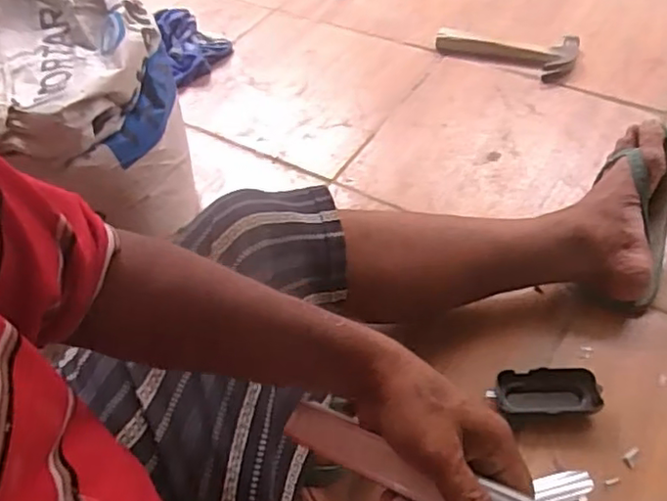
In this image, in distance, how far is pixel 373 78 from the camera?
114.0cm

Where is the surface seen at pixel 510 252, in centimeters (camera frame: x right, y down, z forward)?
(21.0, 0.3, 74.1)

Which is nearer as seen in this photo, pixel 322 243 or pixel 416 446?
pixel 416 446

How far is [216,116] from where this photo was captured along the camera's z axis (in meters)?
1.101

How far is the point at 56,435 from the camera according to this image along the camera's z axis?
0.355 meters

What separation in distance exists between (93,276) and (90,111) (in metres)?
0.310

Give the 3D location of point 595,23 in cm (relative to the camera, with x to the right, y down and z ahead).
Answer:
(49.7, -43.0, 118.7)

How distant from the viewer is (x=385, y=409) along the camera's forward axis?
411 mm

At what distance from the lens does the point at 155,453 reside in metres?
0.514

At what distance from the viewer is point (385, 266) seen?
27.22 inches

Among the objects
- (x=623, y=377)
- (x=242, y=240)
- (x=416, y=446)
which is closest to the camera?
(x=416, y=446)

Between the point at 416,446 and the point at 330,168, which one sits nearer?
the point at 416,446

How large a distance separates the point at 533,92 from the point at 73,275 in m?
0.884

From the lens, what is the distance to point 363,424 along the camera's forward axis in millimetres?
445

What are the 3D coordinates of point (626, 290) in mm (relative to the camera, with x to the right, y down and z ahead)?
(345, 47, 735)

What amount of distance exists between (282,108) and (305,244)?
1.690 feet

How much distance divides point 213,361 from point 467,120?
0.715 meters

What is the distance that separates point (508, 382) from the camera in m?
0.705

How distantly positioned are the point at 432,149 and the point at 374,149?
3.67 inches

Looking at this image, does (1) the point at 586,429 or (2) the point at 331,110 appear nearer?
(1) the point at 586,429

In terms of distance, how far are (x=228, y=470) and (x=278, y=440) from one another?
5.0 centimetres

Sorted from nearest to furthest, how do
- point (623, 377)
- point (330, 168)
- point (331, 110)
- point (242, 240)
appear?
1. point (242, 240)
2. point (623, 377)
3. point (330, 168)
4. point (331, 110)

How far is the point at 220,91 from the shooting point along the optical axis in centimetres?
114.7
